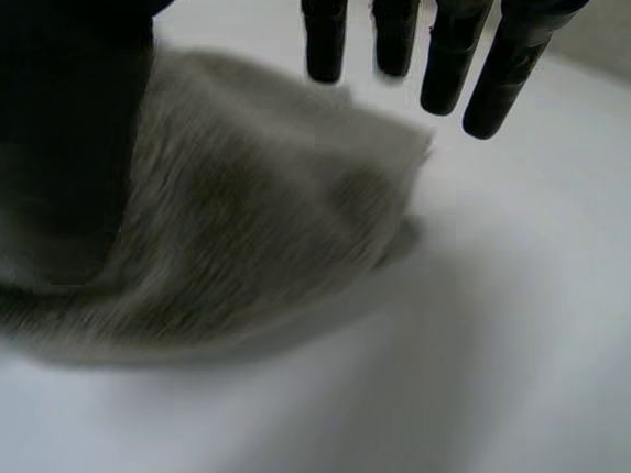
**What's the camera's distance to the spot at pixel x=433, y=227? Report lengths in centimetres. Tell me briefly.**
The spot at pixel x=433, y=227 has a depth from the camera of 32.1 centimetres.

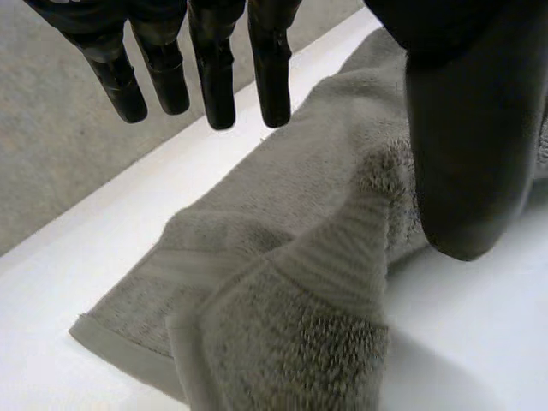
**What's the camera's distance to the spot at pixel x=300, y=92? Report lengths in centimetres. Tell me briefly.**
The spot at pixel x=300, y=92 has a depth from the camera of 62.4 centimetres.

